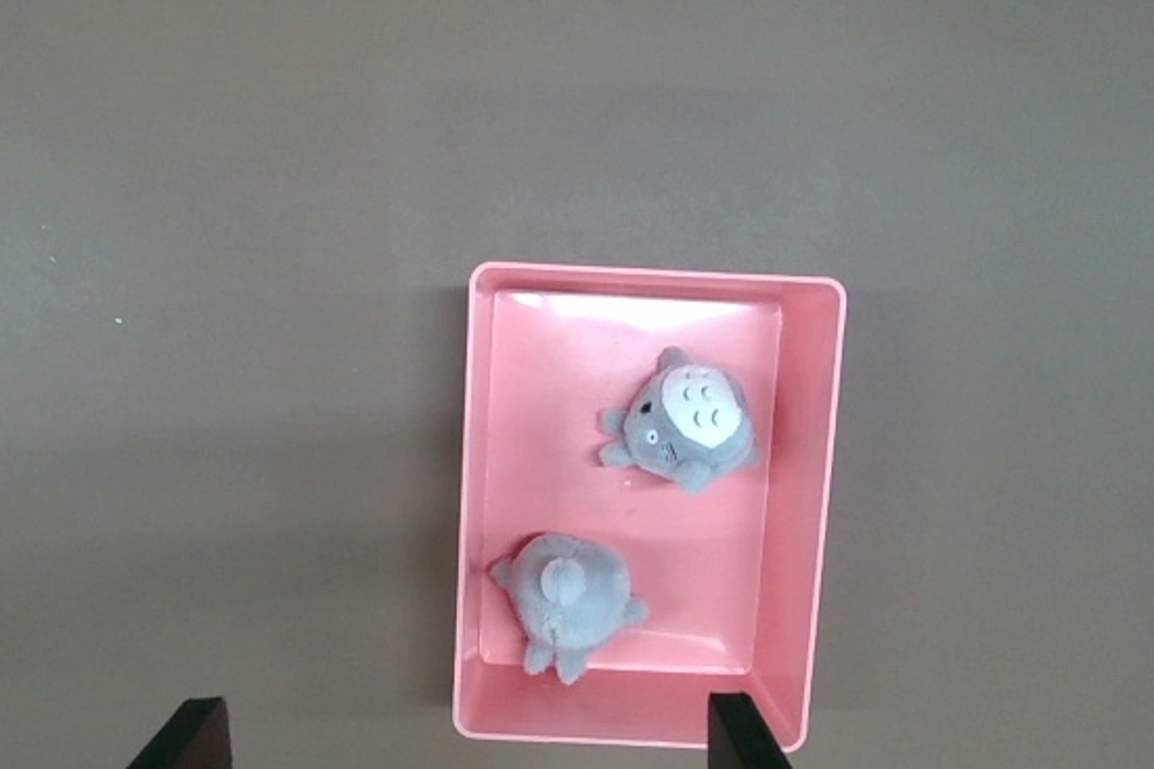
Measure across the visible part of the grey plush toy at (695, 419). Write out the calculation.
Actual span ≈ 8.6 cm
Edge pixels: (646, 468), (734, 382)
Span in the image = √((734 - 646)² + (468 - 382)²) = 123 px
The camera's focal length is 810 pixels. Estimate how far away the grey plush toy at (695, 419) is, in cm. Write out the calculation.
Depth = focal length · actual span / span in the image = 810 · 8.6 / 123 = 56.6 cm
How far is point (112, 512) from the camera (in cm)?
63.6
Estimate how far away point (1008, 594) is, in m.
0.632
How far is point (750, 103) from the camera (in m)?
0.594
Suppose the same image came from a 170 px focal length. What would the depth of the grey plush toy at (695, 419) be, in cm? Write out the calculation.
Depth = focal length · actual span / span in the image = 170 · 8.6 / 123 = 11.9 cm
